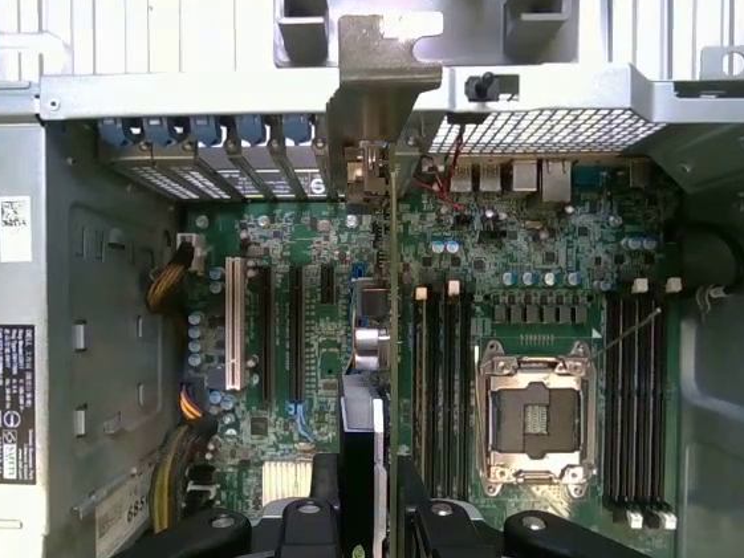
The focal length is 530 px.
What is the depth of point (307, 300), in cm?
34.4
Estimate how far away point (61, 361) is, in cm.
21.9
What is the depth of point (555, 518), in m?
0.110
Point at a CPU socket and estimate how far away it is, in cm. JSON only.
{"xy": [536, 427], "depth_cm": 33.7}
